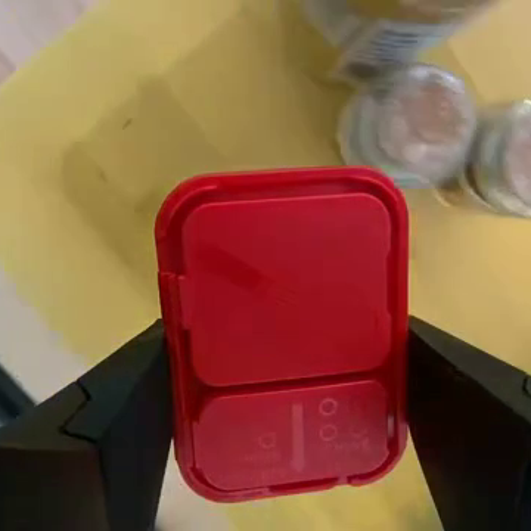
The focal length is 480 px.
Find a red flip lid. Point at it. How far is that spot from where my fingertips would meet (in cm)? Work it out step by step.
Where the fingertips would meet: at (295, 345), depth ~ 10.9 cm
Red flip lid: at (282, 332), depth ~ 8.9 cm
Ahead = object depth - fingertip depth = 8.9 - 10.9 = -2.0 cm
Right of the fingertips ~ -0.4 cm
Down from the fingertips ~ -0.6 cm
Distance = sqrt(ahead**2 + right**2 + down**2) = sqrt((-2.0)**2 + (-0.4)**2 + (-0.6)**2) = 2.1 cm
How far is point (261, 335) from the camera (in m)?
0.089
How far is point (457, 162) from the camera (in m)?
0.151
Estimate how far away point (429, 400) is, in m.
0.090
